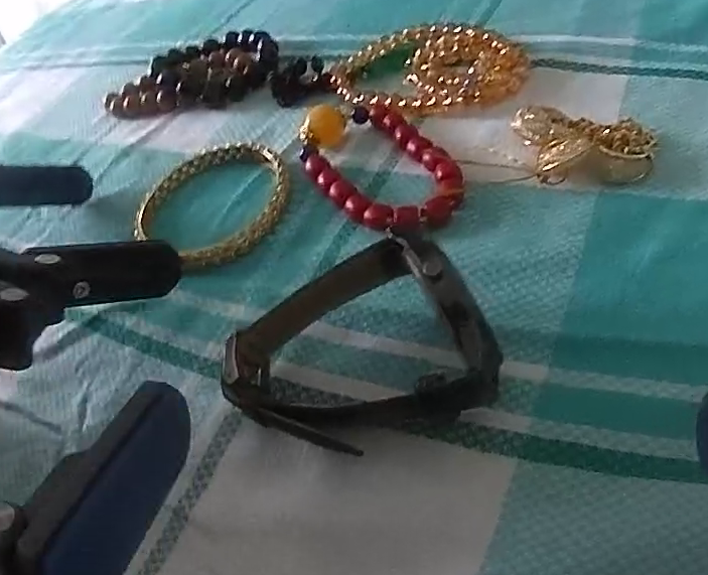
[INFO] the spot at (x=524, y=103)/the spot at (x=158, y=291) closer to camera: The spot at (x=158, y=291).
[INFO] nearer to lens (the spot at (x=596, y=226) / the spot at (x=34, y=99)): The spot at (x=596, y=226).
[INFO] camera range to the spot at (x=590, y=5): 27 cm.
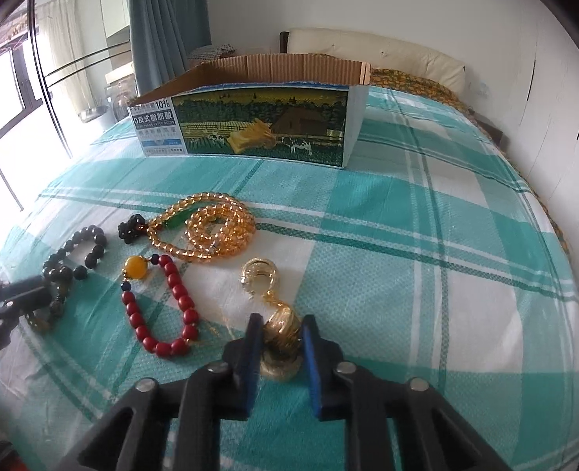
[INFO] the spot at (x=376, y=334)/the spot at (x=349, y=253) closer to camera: The spot at (x=376, y=334).
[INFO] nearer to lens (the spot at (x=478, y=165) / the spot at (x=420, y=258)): The spot at (x=420, y=258).
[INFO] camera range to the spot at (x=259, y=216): 18 cm.
